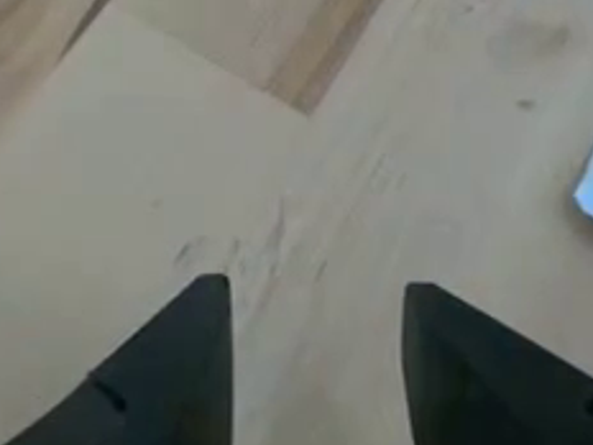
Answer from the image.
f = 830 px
<question>Give me the direct distance from pixel (407,3) to pixel (213,379). Use cm. Number only.</question>
<answer>10.5</answer>
<question>Checking: how far is pixel (236,216) from my camera right now? Use cm. Number only.</question>
<answer>14.1</answer>
<question>From where this photo was taken, how far away is pixel (213,379)? Use cm. Number only.</question>
<answer>8.2</answer>
<question>How far is it from pixel (279,436) over to pixel (208,31)? Use cm. Number only.</question>
<answer>7.3</answer>
<question>how far away is pixel (405,26) from the camera in this shot
Use cm. Number only.</question>
<answer>16.1</answer>
